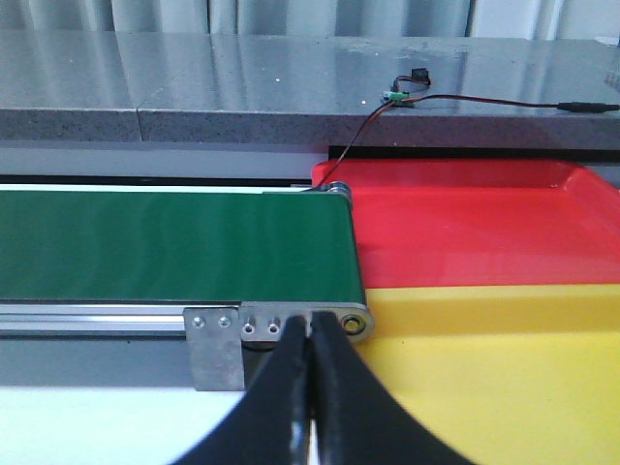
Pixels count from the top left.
lateral and vertical gripper move to the yellow tray @ (x=484, y=368) = Right: 11.8 centimeters, down: 14.0 centimeters
gap fingertips the red tray @ (x=466, y=219) = 44.3 centimeters
the yellow tray @ (x=484, y=368) distance along gripper axis = 17.8 centimeters
